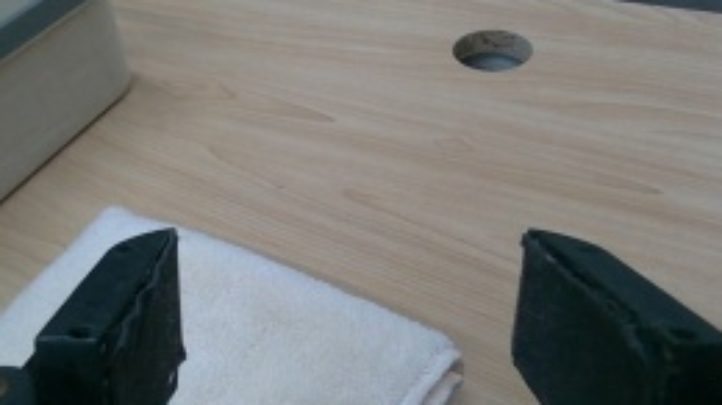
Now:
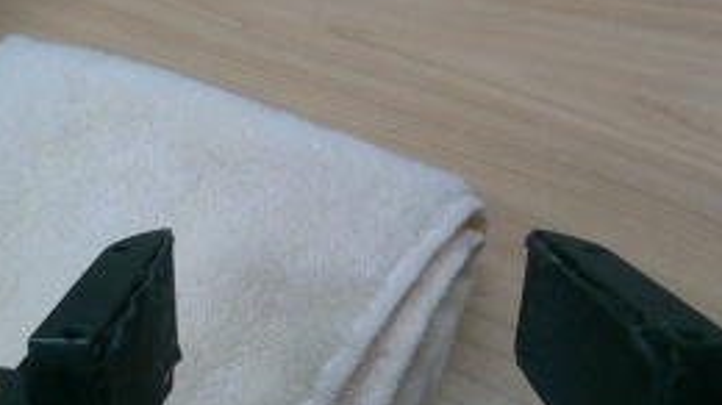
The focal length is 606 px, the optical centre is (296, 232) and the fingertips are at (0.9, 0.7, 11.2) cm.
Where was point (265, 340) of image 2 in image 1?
out of view
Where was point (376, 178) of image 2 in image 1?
[388, 336]
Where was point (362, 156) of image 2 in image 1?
[378, 318]
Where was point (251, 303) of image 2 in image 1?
out of view
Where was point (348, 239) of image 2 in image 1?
[370, 381]
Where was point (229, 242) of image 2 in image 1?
[287, 379]
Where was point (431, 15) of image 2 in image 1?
[422, 184]
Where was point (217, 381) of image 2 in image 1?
out of view
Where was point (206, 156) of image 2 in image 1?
[269, 315]
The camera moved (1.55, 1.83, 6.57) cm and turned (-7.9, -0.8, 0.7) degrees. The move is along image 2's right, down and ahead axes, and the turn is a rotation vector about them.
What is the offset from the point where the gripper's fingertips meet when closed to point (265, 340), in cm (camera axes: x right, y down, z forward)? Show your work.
Same point in image 1: out of view, so can't triangulate
Estimated depth ≈ 12.2 cm
Right of the camera = (x - centre x) * depth / focal length = (265 - 296) * 12.2 / 606 = -0.6 cm
Down from the camera = (y - centre y) * depth / focal length = (340 - 232) * 12.2 / 606 = 2.2 cm
Offset = (right, down, depth) - fingertips = (-0.6, 2.2, 12.2) - (0.9, 0.7, 11.2) = (-1.5, 1.5, 1.0) cm
Between the fingers? maybe
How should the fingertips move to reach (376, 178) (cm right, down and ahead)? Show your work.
Same point in image 1: (388, 336)
Lens distortion: small
Without the rotation = (388, 336) rotated by (7.9, 0.8, -0.7) degrees = (396, 250)
Disparity in y = 250 - 178 = 72 px
Pixels from centre = 250 - 232 = 18 px
Depth = (focal length * move down - pixels from centre * move ahead) / disparity = (606 * 1.83 - 18 * 6.57) / 72 = (1108.98 - 118.26) / 72 = 990.72 / 72 = 13.8 cm
Right of the camera = (x - centre x) * depth / focal length = (376 - 296) * 13.8 / 606 = 1.8 cm
Down from the camera = (y - centre y) * depth / focal length = (178 - 232) * 13.8 / 606 = -1.2 cm
Offset = (right, down, depth) - fingertips = (1.8, -1.2, 13.8) - (0.9, 0.7, 11.2) = (0.9, -1.9, 2.6) cm
Between the fingers? no
